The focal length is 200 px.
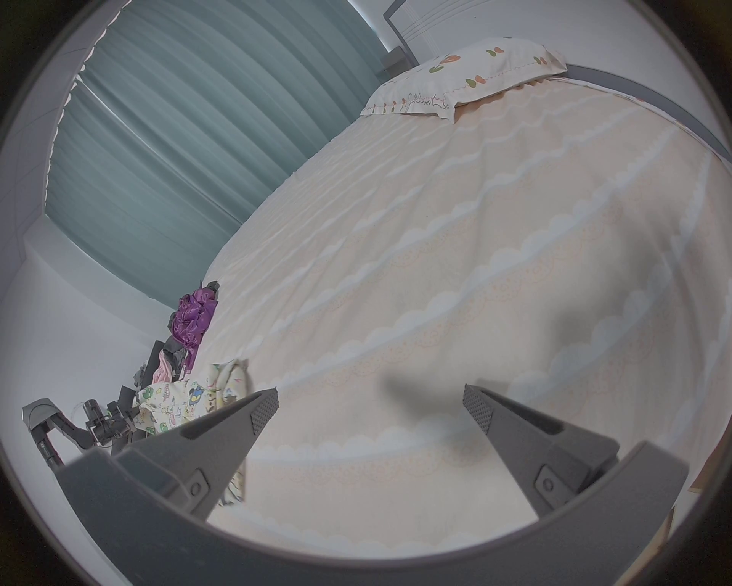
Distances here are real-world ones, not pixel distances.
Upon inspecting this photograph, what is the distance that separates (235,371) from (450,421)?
0.279 m

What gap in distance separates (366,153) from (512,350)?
1.589 feet

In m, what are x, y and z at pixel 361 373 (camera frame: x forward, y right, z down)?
(0.149, -0.003, 0.063)

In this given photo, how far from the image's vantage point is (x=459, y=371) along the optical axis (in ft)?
0.359

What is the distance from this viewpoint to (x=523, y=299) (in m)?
0.105

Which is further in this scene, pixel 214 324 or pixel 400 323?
pixel 214 324

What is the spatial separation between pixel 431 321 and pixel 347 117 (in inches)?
60.52

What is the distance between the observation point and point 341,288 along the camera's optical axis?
0.212 metres

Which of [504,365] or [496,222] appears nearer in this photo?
[504,365]

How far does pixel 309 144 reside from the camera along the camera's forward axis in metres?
1.144

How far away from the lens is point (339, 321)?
0.190m

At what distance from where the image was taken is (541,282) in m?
0.101

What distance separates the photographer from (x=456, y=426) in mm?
94

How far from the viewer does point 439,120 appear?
29.5 cm

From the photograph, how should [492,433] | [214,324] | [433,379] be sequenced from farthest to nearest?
[214,324] → [433,379] → [492,433]

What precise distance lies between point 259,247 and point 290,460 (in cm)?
53.4

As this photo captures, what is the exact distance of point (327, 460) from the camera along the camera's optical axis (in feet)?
0.405

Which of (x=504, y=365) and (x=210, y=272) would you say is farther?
(x=210, y=272)

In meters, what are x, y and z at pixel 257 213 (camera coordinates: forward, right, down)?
(1.019, -0.630, -0.470)

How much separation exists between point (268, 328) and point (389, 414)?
0.215 metres

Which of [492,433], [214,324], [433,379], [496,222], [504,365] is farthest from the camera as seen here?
[214,324]

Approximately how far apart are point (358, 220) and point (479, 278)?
185mm

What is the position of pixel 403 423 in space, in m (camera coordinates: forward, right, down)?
(0.111, 0.025, 0.083)
